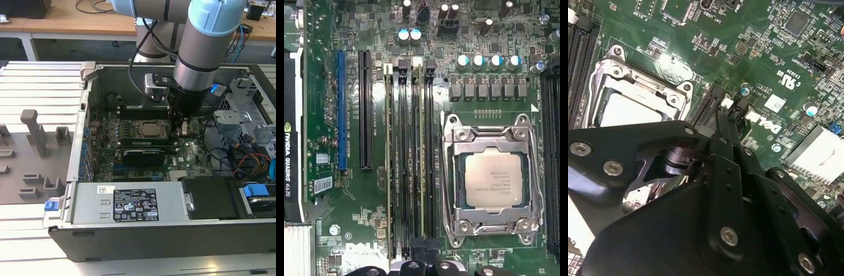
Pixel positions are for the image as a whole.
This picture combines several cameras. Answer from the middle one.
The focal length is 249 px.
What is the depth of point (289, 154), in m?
0.121
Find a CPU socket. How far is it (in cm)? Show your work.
Pixel: (492, 181)
Edges: (442, 180), (538, 176)
Apparent span = √((538 − 442)² + (180 − 176)²) = 96 px
True span ≈ 7.5 cm
Depth = focal length × true span / apparent span = 249 × 7.5 / 96 = 19.5 cm
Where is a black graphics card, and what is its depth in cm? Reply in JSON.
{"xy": [290, 125], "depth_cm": 12.2}
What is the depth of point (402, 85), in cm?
19.0
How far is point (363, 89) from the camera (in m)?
0.189
